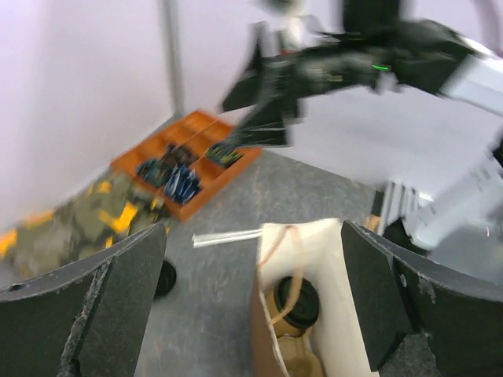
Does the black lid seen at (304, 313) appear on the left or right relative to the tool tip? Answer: right
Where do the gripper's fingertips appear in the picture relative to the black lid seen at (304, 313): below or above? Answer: above
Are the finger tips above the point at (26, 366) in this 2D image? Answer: yes
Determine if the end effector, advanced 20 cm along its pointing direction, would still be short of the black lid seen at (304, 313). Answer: no
